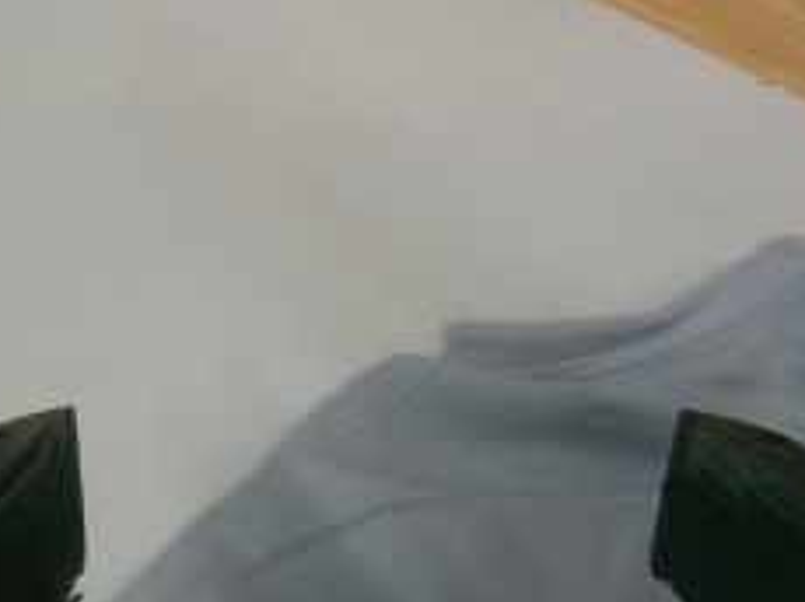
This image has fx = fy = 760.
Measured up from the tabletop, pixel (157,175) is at 0 millimetres.
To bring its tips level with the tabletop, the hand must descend 90 millimetres.
